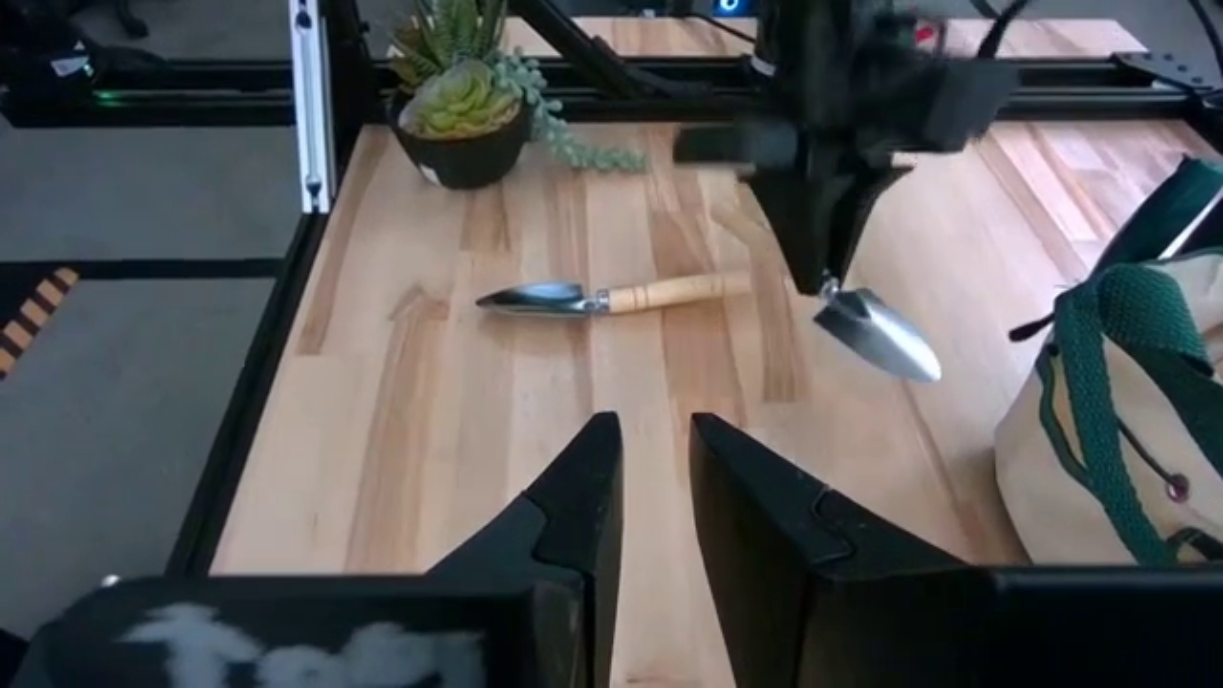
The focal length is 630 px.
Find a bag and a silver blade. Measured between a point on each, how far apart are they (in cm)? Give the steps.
Bag: at (1111, 429), depth ≈ 22.0 cm
Silver blade: at (555, 299), depth ≈ 39.1 cm
Gap across the image ≈ 22.0 cm
Depth gap = 39.1 - 22.0 = 17.1 cm
Straight-line distance = √(gap across the image² + depth gap²) = √(22.0² + 17.1²) = 27.9 cm
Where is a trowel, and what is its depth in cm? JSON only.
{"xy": [855, 316], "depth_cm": 33.5}
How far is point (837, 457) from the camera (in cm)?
33.9
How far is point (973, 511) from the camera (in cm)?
32.2
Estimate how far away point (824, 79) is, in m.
0.291
